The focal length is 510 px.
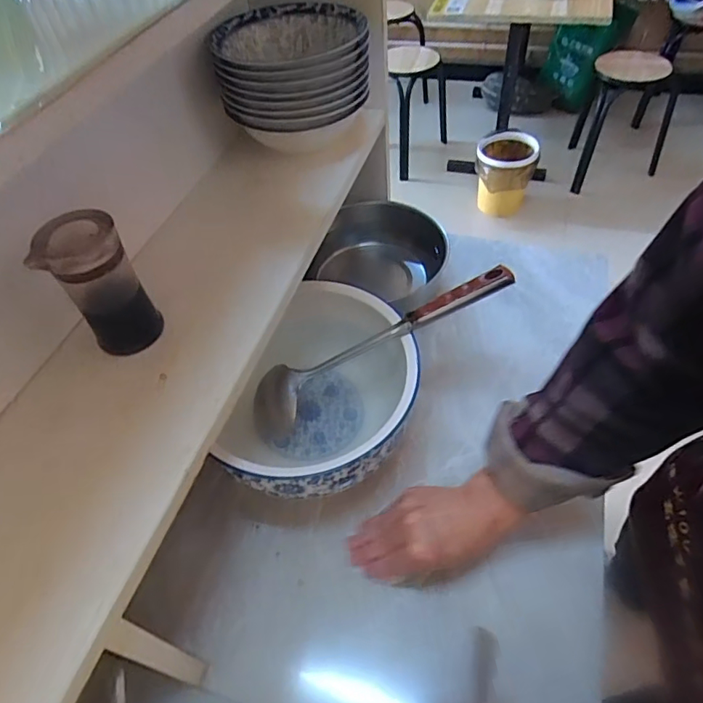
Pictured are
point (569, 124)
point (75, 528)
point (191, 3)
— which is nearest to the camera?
point (191, 3)

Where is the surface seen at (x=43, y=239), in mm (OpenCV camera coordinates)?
(-235, -86, 392)

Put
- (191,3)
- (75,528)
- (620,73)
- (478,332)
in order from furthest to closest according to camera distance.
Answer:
1. (620,73)
2. (478,332)
3. (75,528)
4. (191,3)

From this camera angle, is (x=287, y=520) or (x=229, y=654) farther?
(x=287, y=520)

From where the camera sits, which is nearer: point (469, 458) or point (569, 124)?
point (469, 458)

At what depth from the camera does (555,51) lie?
236.2cm

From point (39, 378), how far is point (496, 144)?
2.00 m

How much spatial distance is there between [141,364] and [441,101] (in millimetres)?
2473

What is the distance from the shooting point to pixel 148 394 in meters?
0.44

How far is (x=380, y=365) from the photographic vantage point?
2.066ft

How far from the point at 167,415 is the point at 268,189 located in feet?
1.01

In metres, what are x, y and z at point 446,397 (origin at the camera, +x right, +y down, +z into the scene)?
(0.120, 0.058, 0.651)

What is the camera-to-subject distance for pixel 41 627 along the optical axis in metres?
0.32

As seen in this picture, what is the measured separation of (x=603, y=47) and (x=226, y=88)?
2.44 meters

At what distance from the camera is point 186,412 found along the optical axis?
0.42 metres

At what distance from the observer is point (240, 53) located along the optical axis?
0.65m

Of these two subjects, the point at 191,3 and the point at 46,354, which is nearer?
the point at 191,3

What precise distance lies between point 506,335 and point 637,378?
0.31 m

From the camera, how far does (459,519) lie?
0.47 metres

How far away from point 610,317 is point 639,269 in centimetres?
4.6

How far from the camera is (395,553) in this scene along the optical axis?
1.614 feet

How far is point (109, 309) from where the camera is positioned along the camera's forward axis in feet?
1.43

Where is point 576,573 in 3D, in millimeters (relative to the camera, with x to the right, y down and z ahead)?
(214, 211, 489)
